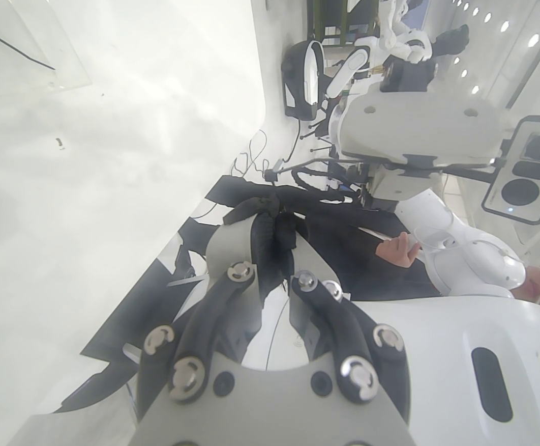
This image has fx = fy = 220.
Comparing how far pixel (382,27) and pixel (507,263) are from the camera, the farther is pixel (382,27).
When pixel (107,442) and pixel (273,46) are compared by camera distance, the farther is pixel (273,46).
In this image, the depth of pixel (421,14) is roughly 421 centimetres.
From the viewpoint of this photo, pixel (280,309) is 39 centimetres away.
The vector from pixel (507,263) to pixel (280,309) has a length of 38 centimetres.
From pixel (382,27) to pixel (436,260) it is 214 centimetres.
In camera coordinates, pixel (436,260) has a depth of 44 centimetres.
